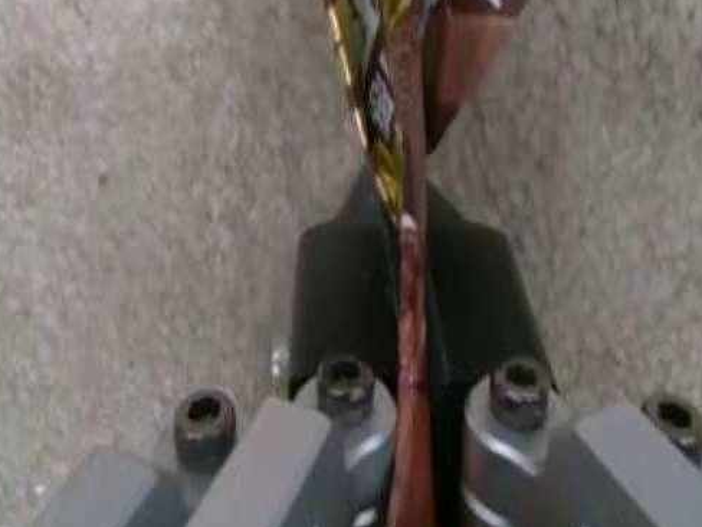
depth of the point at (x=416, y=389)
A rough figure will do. 0.10 meters
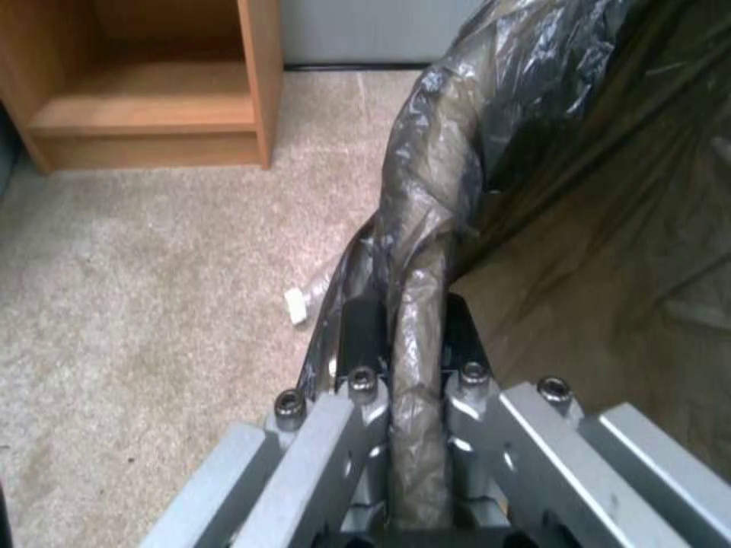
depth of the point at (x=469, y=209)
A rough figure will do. 0.12 meters
